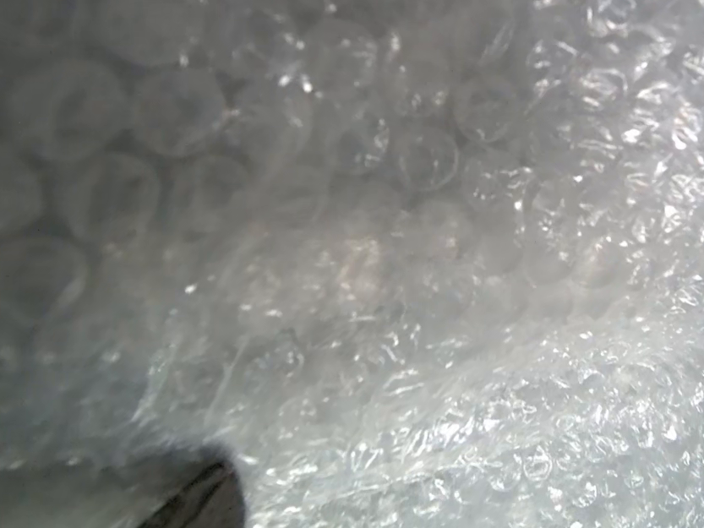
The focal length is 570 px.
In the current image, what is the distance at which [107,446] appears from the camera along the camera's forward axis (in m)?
0.092

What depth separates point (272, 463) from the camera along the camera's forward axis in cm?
10.6

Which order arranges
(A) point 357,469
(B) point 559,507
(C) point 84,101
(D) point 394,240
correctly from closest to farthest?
(C) point 84,101 < (D) point 394,240 < (A) point 357,469 < (B) point 559,507

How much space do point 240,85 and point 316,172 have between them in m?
0.016

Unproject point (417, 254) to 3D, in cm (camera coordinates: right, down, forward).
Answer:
(1.2, -0.2, 9.9)

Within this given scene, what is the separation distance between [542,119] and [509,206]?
0.055ft

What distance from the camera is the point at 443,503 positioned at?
13.5cm

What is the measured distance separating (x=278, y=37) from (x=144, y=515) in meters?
0.069

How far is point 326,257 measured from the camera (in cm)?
9.2

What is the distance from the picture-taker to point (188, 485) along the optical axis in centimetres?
10.0

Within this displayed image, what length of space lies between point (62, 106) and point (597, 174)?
0.087 m

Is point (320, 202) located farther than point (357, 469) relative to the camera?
No

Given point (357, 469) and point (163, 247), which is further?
point (357, 469)

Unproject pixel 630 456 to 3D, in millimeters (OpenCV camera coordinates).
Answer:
(86, 57, 169)

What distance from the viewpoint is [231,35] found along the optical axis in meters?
0.072

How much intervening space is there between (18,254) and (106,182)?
0.037 feet

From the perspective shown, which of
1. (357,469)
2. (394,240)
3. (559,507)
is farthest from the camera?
(559,507)

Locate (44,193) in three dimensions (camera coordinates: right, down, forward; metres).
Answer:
(-0.032, -0.008, 0.074)

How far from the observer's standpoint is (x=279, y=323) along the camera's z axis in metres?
0.094

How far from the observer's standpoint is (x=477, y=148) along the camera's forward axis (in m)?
0.093

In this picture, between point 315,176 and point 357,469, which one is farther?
point 357,469

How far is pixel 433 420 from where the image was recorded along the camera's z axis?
0.120 metres

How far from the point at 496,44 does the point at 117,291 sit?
6.1cm
